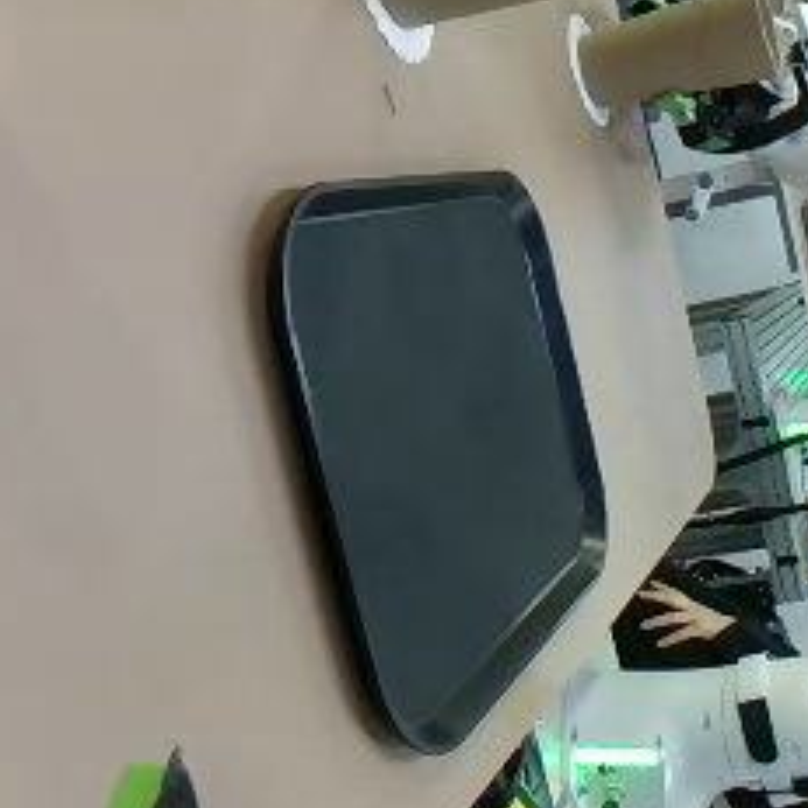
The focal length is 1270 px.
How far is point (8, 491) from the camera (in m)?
0.353
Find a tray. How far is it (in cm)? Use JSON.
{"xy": [442, 438], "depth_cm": 64.7}
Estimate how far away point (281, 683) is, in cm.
46.8
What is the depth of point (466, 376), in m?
0.694
